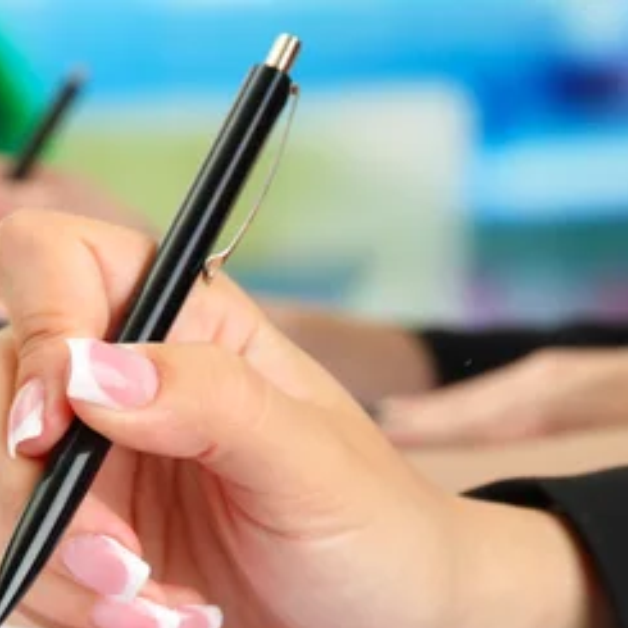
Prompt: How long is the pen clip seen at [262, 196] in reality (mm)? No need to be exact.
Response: 45

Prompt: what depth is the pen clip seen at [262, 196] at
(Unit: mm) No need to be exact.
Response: 701

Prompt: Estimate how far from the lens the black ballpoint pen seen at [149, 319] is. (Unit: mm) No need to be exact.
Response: 677

